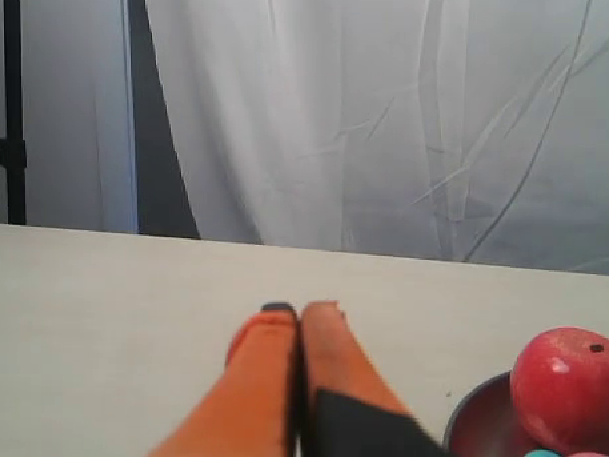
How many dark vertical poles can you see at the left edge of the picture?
Just one.
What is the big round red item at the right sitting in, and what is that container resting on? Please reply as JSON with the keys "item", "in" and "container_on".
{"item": "round red fruit-like object", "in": "dark reddish bowl or dish", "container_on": "pale tabletop"}
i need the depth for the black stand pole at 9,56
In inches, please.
28.3
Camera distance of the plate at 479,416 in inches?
17.6
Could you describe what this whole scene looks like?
Blurry orange and black gripper fingers reach over a pale tabletop, with something red partly hidden behind them. At the lower right, a dark reddish dish holds a round red item that looks like a fruit, along with other colourful things. Wrinkled whitish-grey sheeting hangs in the background, and a dark pole stands at the left.
